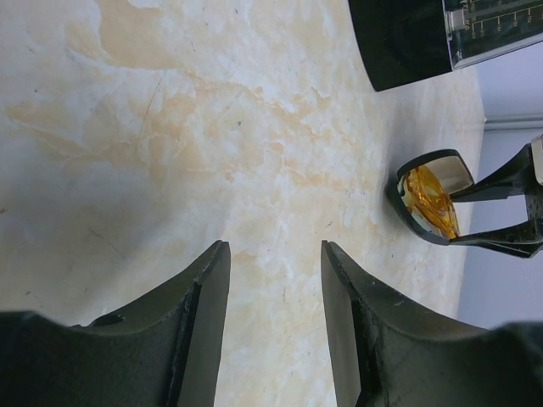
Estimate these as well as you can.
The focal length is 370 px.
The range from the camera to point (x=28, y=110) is 11.9 cm.
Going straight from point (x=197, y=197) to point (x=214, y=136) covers 3.2 cm.
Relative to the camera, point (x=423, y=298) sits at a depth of 51.7 cm.
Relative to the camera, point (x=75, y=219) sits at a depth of 13.3 cm.
